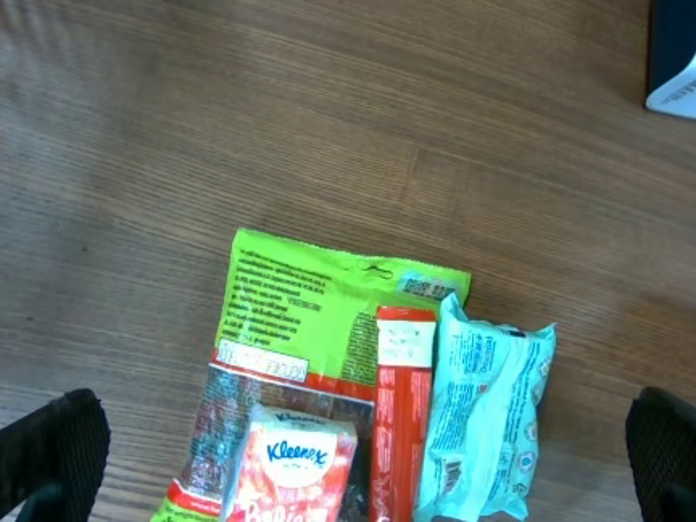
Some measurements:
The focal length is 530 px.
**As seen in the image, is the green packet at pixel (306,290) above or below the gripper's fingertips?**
above

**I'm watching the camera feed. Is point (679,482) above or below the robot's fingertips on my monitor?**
below

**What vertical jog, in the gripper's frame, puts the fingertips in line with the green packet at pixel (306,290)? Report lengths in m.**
down: 0.082 m

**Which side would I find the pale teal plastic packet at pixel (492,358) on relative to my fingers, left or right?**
right

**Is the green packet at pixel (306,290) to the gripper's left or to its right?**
left

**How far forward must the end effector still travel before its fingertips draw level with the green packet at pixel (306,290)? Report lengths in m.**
0.172 m

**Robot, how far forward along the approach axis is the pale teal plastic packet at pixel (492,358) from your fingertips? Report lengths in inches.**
6.2 in

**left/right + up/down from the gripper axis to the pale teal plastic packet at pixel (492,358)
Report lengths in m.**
right: 0.068 m / down: 0.117 m

